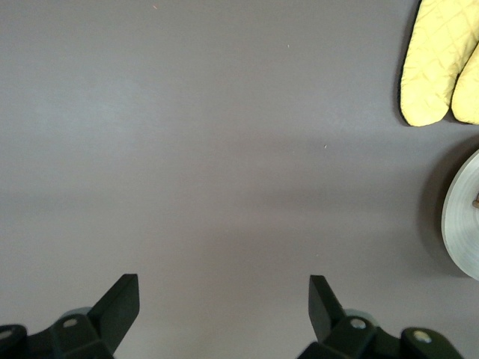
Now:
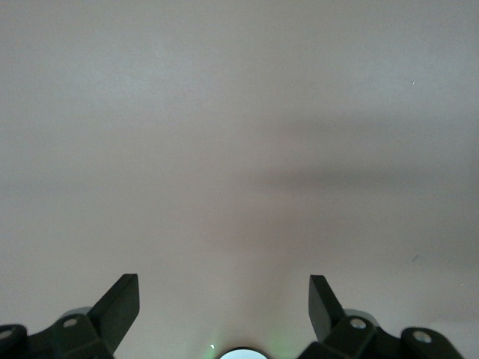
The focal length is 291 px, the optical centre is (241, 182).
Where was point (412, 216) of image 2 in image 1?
[335, 285]
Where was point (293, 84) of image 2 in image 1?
[195, 146]
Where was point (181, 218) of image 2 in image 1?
[70, 294]
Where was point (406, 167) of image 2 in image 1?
[325, 233]
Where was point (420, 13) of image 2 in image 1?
[327, 77]
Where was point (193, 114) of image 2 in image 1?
[81, 177]
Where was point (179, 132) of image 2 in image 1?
[64, 196]
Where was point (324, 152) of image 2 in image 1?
[234, 219]
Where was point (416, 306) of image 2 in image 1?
out of view
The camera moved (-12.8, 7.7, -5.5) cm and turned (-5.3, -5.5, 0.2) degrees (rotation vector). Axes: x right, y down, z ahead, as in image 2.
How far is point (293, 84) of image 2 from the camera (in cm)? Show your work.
Same point in image 1: (195, 146)
Lens distortion: small
Corrected for the turn = (195, 146) rotated by (5.3, 5.5, -0.2) degrees = (223, 119)
Disparity in x = 223 − 293 = -70 px
Pixels from centre = 223 − 241 = -18 px
Depth = (focal length × move right − pixels from centre × move ahead) ÷ disparity = (291 × (-12.8) − (-18) × (-5.5)) ÷ (-70) = (-3724.8 − 99) ÷ (-70) = -3823.8 ÷ (-70) = 54.6 cm
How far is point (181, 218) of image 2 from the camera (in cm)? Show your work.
Same point in image 1: (70, 294)
Lens distortion: small
Corrected for the turn = (70, 294) rotated by (5.3, 5.5, -0.2) degrees = (110, 260)
Disparity in x = 110 − 181 = -71 px
Pixels from centre = 110 − 241 = -131 px
Depth = (focal length × move right − pixels from centre × move ahead) ÷ disparity = (291 × (-12.8) − (-131) × (-5.5)) ÷ (-71) = (-3724.8 − 720.5) ÷ (-71) = -4445.3 ÷ (-71) = 62.6 cm
